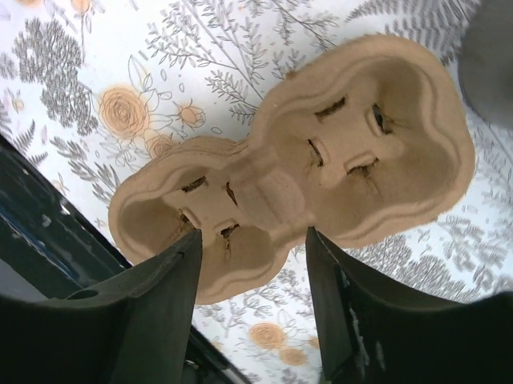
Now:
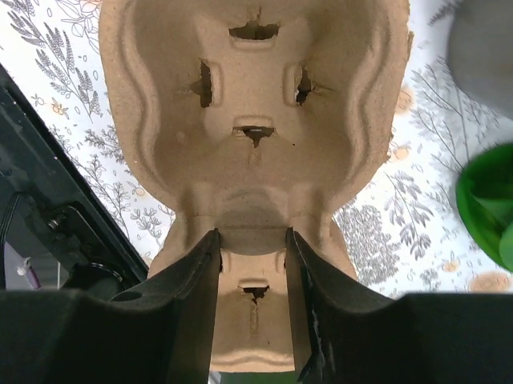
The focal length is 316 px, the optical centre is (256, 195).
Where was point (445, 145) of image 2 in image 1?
[495, 180]
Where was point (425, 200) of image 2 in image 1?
[491, 239]
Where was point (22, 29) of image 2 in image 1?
[80, 171]
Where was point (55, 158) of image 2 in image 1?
[121, 266]
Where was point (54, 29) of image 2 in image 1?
[103, 165]
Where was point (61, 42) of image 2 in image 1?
[109, 174]
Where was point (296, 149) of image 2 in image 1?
hidden
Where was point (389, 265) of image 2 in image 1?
hidden
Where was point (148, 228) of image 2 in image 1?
[212, 314]
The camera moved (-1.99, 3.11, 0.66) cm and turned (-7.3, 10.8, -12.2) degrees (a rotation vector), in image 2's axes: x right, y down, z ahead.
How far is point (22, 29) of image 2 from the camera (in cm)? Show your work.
In image 1: (80, 171)
Lens distortion: small
Without the rotation = (80, 171) rotated by (7.3, -10.8, 12.2) degrees = (1, 74)
Disparity in y = 74 - 29 = 45 px
Pixels from centre = 74 - 195 = -121 px
Depth = (focal length · move down - pixels from centre · move ahead) / disparity = (316 · 3.11 - (-121) · 0.66) / 45 = (982.76 - (-79.86)) / 45 = 1062.62 / 45 = 23.6 cm
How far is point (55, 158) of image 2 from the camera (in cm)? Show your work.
In image 1: (121, 266)
Lens distortion: small
Without the rotation = (121, 266) rotated by (7.3, -10.8, 12.2) degrees = (37, 191)
Disparity in y = 191 - 158 = 33 px
Pixels from centre = 191 - 195 = -4 px
Depth = (focal length · move down - pixels from centre · move ahead) / disparity = (316 · 3.11 - (-4) · 0.66) / 33 = (982.76 - (-2.64)) / 33 = 985.4 / 33 = 29.9 cm
